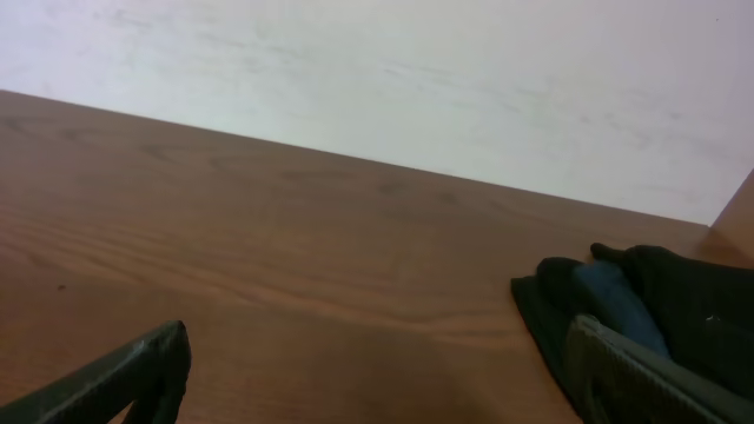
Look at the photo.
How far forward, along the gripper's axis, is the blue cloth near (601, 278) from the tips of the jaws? 26.0 cm
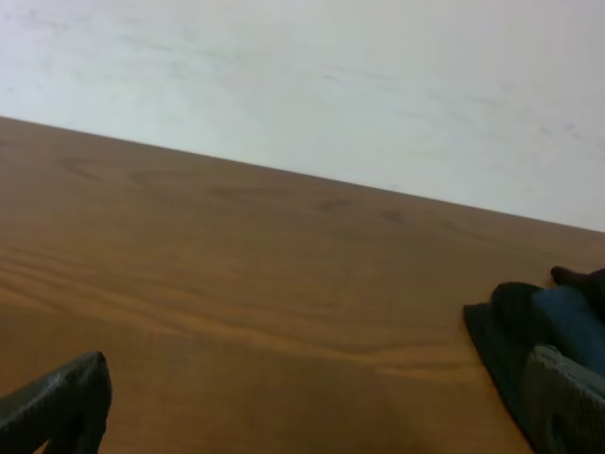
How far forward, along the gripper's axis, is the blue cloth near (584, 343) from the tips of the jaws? 20.8 cm
